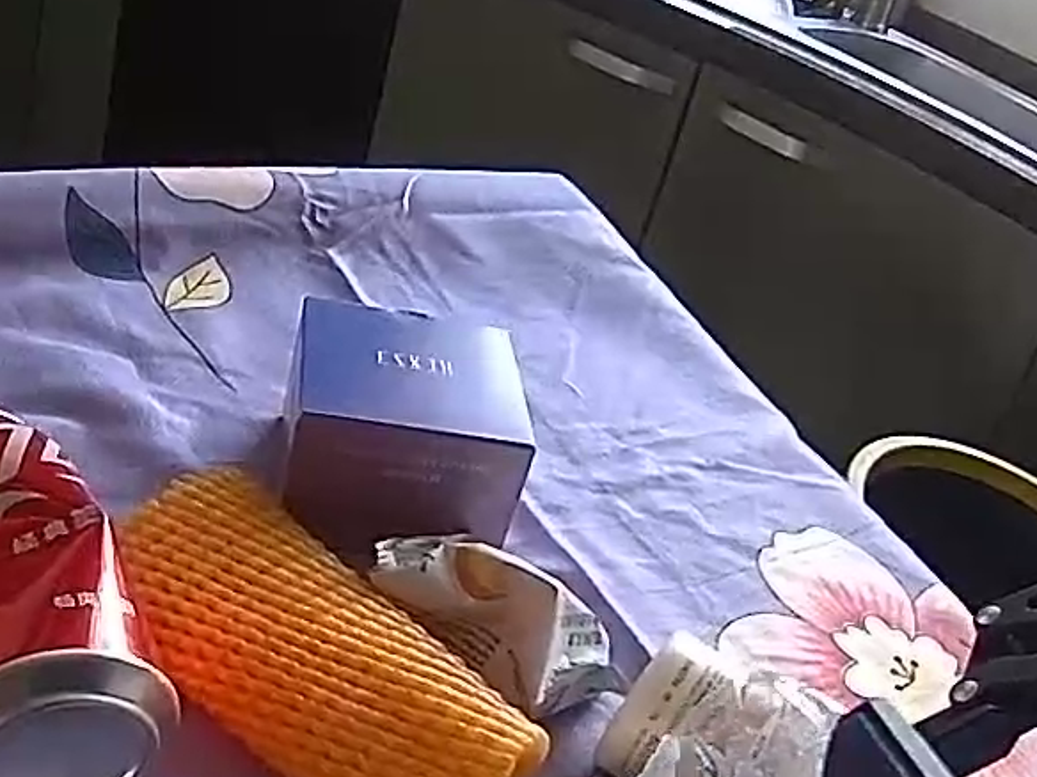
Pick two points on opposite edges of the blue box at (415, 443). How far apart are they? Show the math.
True span ≈ 8.0 cm
Opposite edges: (284, 425), (532, 460)
Apparent span = √((532 − 284)² + (460 − 425)²) = 250 px
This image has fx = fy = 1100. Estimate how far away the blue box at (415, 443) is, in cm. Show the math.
Depth = focal length × true span / apparent span = 1100 × 8.0 / 250 = 35.2 cm
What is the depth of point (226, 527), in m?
0.323
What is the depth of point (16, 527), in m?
0.268
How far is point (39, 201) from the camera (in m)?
0.489
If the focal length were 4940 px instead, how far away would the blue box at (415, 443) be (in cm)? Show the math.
Depth = focal length × true span / apparent span = 4940 × 8.0 / 250 = 158.1 cm
